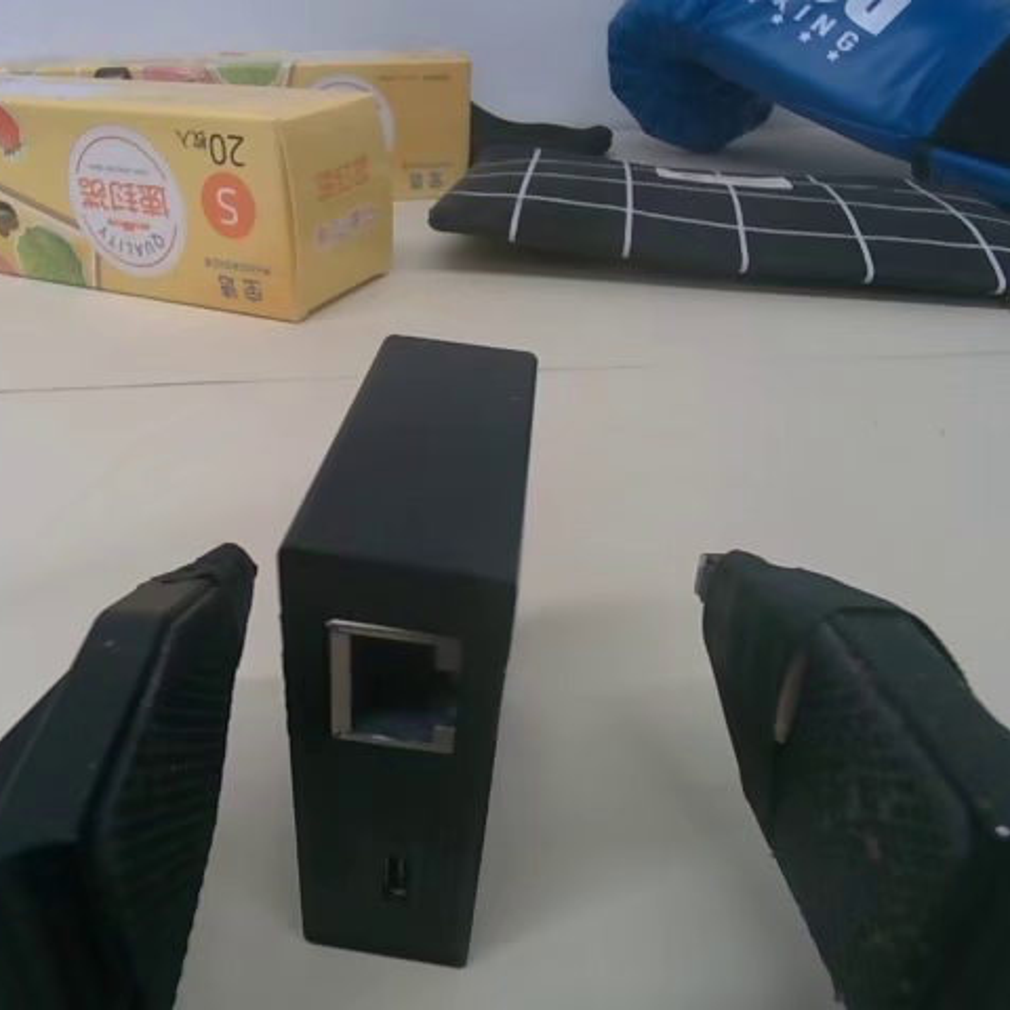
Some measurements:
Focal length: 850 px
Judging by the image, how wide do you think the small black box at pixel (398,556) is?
20 mm.
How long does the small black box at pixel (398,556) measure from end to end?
79 mm.
